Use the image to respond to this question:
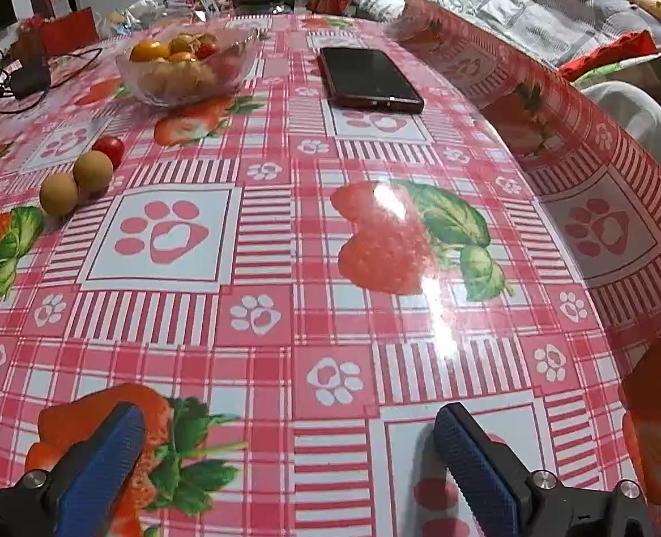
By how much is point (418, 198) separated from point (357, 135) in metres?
0.07

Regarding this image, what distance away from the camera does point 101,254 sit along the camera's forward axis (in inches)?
5.56

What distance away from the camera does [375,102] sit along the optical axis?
0.25 m

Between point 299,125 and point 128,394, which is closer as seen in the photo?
point 128,394

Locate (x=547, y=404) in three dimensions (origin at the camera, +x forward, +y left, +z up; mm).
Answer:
(115, -90, -52)

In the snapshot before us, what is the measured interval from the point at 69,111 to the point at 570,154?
0.44 m

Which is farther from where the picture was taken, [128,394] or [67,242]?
[67,242]

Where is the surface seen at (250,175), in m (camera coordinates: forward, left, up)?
(0.185, 0.043, 0.052)

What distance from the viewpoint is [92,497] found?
5.7 cm

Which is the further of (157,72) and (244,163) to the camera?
(157,72)

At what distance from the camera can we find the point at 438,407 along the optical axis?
113mm

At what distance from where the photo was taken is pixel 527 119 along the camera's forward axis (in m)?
0.24

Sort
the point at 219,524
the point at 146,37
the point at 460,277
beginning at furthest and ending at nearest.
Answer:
the point at 146,37 > the point at 460,277 > the point at 219,524

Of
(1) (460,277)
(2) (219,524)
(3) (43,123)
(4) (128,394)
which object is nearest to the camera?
(2) (219,524)

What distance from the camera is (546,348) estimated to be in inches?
5.17

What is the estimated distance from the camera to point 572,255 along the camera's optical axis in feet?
0.55

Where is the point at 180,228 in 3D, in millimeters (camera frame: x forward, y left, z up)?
(155, 70, 20)

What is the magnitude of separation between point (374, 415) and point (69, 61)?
0.70m

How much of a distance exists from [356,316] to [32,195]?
226 mm

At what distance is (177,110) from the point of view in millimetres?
238

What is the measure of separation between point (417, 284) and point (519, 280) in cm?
5.6

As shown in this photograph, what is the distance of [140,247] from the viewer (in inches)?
5.74

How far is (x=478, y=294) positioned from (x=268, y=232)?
0.10 meters
